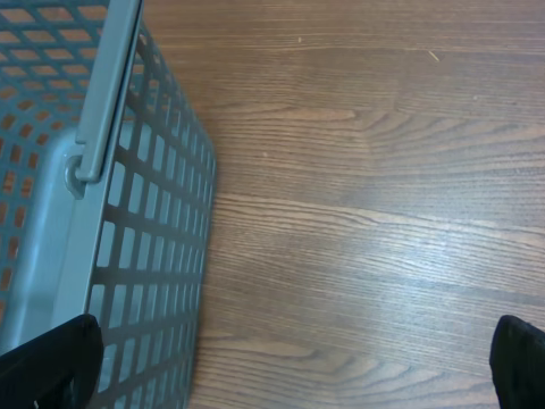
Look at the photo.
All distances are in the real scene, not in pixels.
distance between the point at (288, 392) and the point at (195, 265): 17.3 centimeters
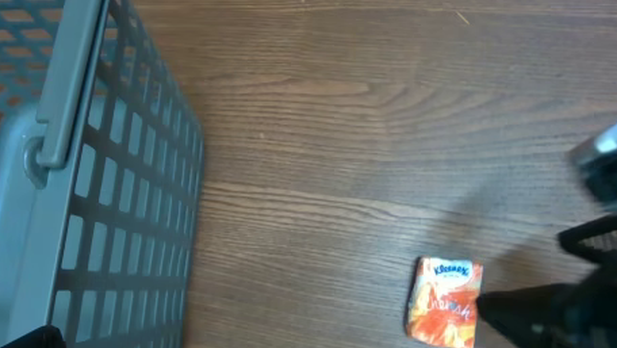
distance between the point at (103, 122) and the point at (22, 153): 32.5 centimeters
